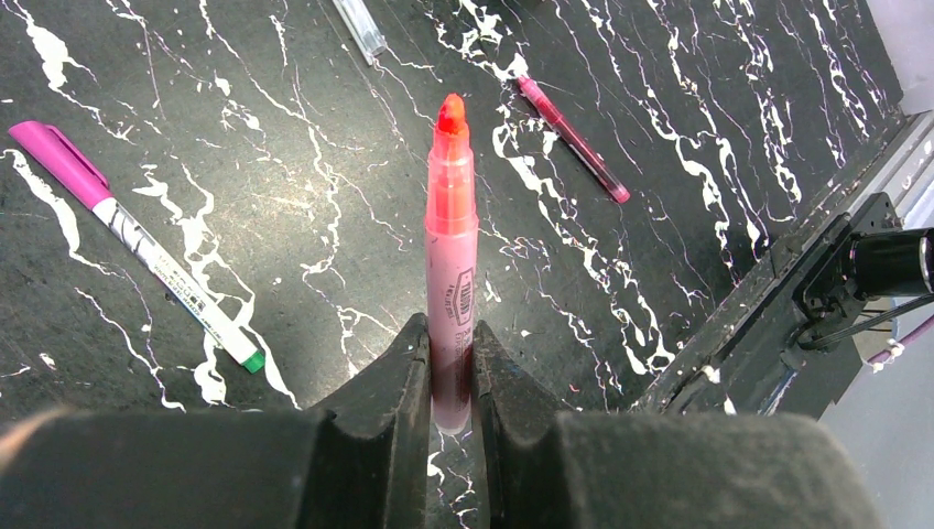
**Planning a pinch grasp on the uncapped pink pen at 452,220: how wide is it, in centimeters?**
1.0 cm

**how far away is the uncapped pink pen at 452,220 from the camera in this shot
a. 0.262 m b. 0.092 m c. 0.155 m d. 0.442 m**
b

